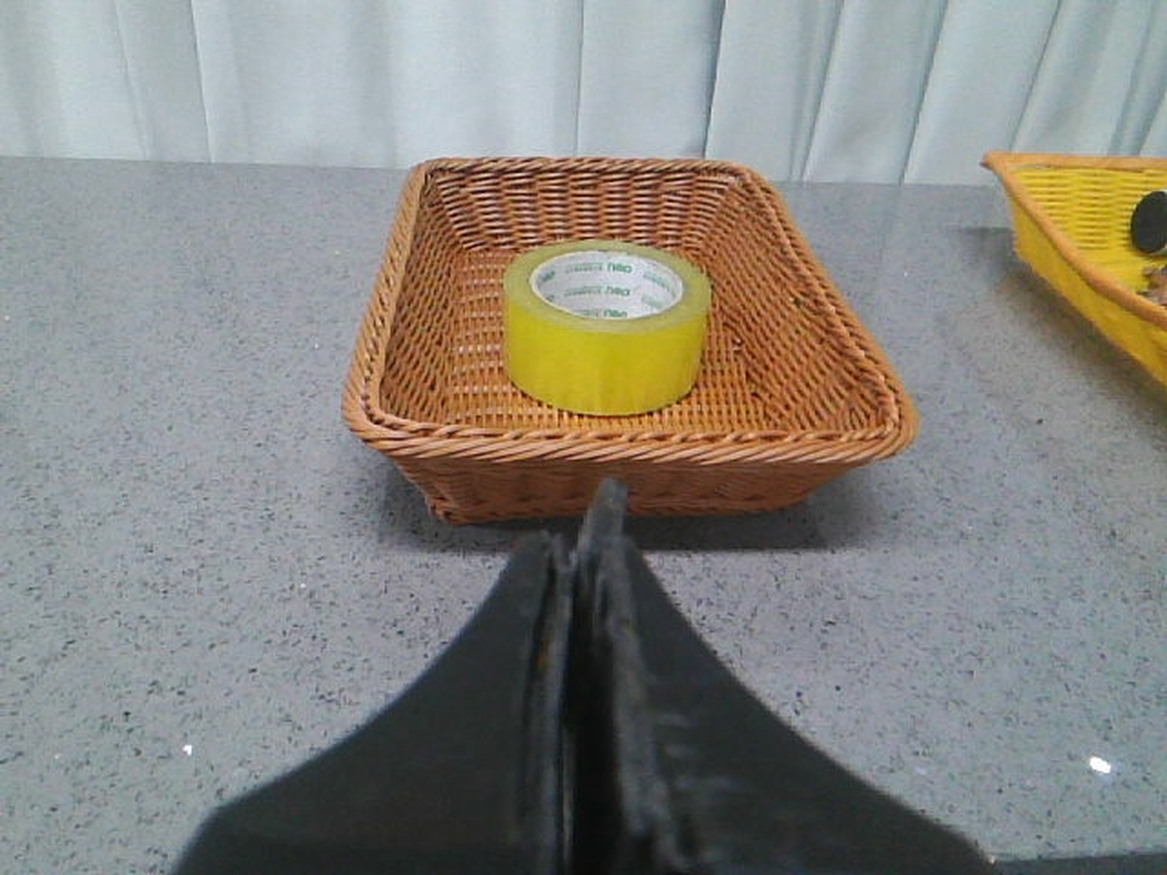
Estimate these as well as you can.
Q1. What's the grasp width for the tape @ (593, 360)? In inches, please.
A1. approx. 4.0 in

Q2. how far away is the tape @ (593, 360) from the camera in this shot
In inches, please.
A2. approx. 17.4 in

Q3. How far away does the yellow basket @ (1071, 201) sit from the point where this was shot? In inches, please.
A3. approx. 27.0 in

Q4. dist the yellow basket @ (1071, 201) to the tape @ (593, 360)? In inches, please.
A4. approx. 18.0 in

